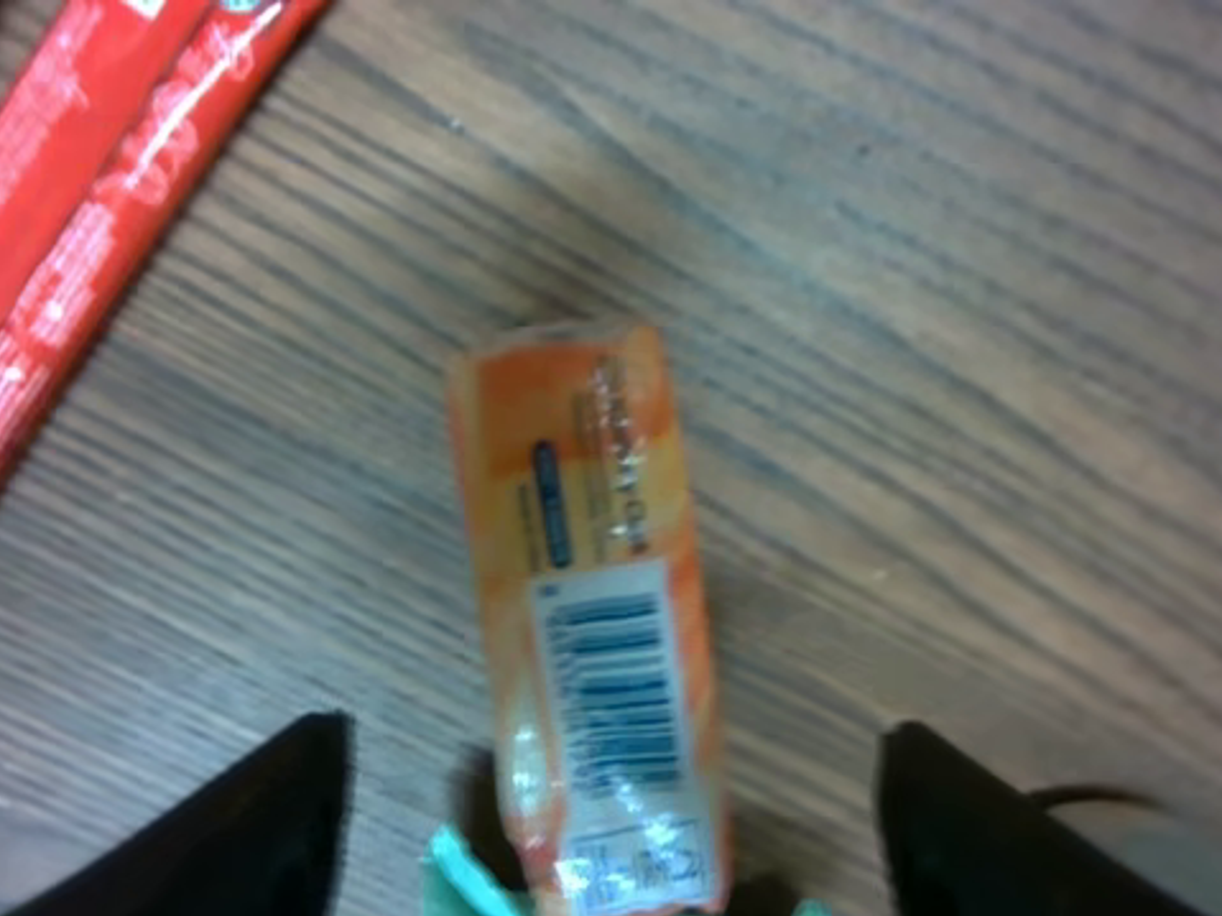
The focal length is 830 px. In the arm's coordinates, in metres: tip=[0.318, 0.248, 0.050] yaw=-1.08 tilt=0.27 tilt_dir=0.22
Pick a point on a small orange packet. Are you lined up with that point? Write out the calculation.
Small orange packet: at (580, 509)
Where the gripper would land: (617, 744)
Error right in the picture ≈ -0.004 m
Error up in the picture ≈ 0.028 m
Picture right, in the arm's axes = (cos(yaw), sin(yaw)) = (cos(-1.08), sin(-1.08)) = (0.471, -0.882)
Picture up, in the arm's axes = (-sin(yaw), cos(yaw)) = (0.882, 0.471)
Move = error right × picture right + error up × picture up = -0.004 × (0.471, -0.882) + 0.028 × (0.882, 0.471) = (0.023, 0.017) m
Target = tip + move = (0.318, 0.248) + (0.023, 0.017) = (0.341, 0.265) m
Distance to move = √(0.023² + 0.017²) = 0.029 m
Lined up (within 0.02 m)? 0.029 ≥ 0.02, so no
